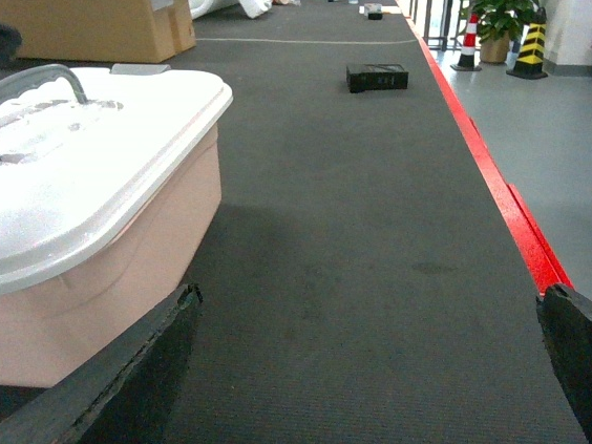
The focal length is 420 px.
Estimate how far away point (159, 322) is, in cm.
8.4
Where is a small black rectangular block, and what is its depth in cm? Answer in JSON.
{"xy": [377, 78], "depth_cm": 95.9}
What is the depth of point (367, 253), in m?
0.46
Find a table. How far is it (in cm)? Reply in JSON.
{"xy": [354, 213], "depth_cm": 52.8}
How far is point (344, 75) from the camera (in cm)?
108.8
